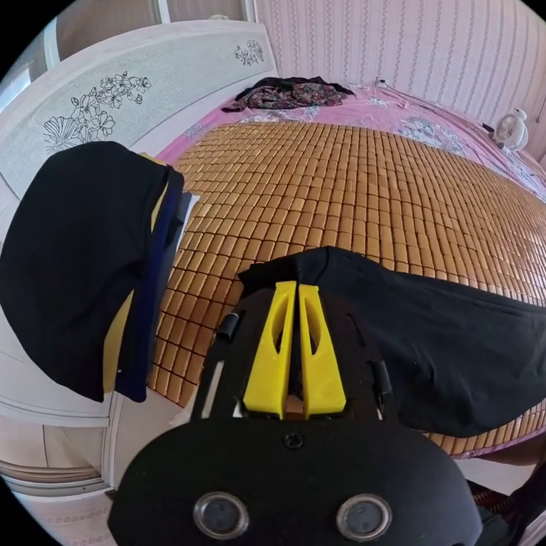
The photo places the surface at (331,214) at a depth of 36cm.
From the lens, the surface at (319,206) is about 38cm away.
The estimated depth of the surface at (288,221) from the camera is 37cm.
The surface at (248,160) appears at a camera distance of 51cm.
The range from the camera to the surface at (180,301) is 32cm.
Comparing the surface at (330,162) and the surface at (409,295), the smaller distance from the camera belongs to the surface at (409,295).
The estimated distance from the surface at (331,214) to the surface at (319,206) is 3cm.
